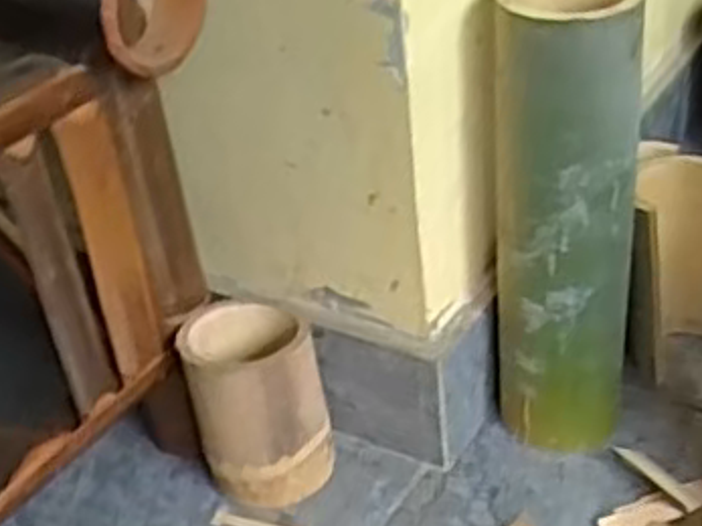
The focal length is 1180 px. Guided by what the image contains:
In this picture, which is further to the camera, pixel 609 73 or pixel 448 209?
pixel 448 209

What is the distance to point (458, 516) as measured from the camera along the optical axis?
31.73 inches

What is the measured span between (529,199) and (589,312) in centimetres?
9.5

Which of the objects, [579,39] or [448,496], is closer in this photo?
[579,39]

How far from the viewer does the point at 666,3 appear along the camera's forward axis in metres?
1.104

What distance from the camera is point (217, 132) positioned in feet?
2.664

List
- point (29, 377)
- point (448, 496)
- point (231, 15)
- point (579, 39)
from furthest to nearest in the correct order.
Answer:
1. point (29, 377)
2. point (448, 496)
3. point (231, 15)
4. point (579, 39)

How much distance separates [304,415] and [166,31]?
10.39 inches

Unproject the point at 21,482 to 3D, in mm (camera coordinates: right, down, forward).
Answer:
(-192, 130, 723)

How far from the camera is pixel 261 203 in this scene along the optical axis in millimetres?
826

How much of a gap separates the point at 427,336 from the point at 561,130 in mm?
175

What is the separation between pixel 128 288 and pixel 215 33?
16.9cm

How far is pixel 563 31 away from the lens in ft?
2.217

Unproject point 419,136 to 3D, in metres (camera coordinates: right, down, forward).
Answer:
(0.042, -0.077, 0.720)

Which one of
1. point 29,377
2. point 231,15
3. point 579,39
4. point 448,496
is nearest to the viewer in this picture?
point 579,39

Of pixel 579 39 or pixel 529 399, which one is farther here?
pixel 529 399

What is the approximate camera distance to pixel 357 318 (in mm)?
828

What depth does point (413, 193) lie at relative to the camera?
2.427ft

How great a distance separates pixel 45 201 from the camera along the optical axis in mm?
694

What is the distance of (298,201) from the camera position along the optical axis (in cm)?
80.4

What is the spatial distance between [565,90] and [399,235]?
0.477ft

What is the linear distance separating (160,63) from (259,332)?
0.197 metres

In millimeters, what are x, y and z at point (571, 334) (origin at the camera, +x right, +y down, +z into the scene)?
(149, 48, 787)
